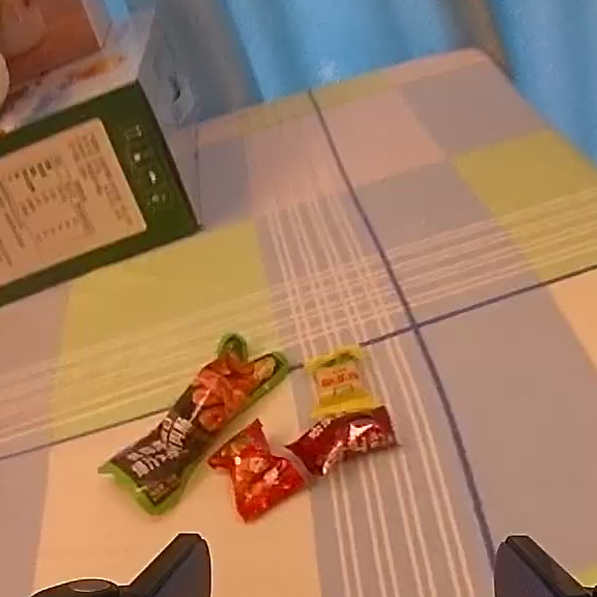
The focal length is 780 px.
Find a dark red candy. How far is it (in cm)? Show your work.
Location: (344, 442)
Edge pixels: (297, 458), (392, 420)
Apparent size = √((392 - 297)² + (458 - 420)²) = 102 px
Actual size ≈ 4.9 cm
Depth = focal length × actual size / apparent size = 780 × 4.9 / 102 = 37.5 cm
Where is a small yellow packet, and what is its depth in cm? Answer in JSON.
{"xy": [338, 379], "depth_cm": 39.7}
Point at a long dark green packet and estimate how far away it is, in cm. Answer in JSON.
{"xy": [194, 426], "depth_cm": 38.5}
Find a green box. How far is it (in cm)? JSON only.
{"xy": [49, 214], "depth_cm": 52.8}
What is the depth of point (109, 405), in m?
0.440
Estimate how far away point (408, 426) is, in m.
0.374
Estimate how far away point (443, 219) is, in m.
0.497
